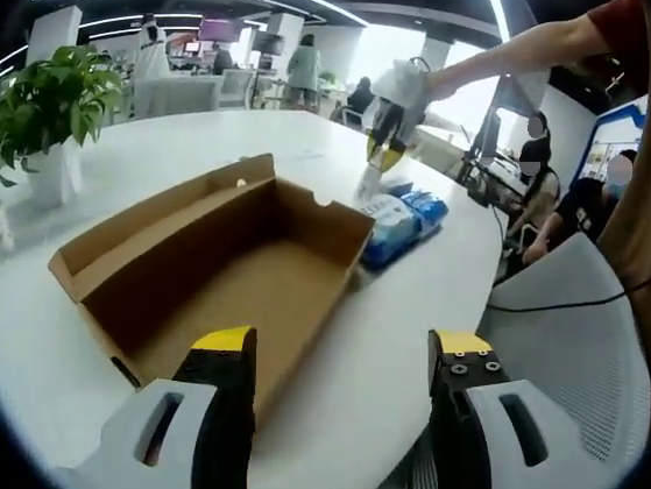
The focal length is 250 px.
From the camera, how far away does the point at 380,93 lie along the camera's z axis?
0.314 m

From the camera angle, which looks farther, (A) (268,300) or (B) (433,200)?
(B) (433,200)

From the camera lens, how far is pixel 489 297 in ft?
1.257

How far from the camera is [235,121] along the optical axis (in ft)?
2.737

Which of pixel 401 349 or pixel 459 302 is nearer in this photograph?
pixel 401 349

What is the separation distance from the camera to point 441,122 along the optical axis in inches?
159.68

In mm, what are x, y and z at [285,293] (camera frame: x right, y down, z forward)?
(-47, 59, 289)

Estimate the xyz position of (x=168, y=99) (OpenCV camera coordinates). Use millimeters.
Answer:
(-727, -635, 805)

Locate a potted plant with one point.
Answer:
(47,101)

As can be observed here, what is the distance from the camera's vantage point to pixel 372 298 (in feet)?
1.047

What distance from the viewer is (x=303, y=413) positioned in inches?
7.35

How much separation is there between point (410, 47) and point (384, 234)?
5.718 metres

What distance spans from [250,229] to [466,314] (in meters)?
0.343

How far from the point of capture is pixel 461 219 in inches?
23.50

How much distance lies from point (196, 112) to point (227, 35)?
242.2 cm

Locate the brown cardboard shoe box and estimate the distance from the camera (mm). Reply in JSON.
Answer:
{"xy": [227, 264], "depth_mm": 299}

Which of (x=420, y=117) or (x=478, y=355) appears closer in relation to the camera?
(x=478, y=355)

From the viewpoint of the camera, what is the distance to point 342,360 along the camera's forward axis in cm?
24.1

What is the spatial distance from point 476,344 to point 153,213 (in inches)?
15.64

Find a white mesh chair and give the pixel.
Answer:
(577, 341)
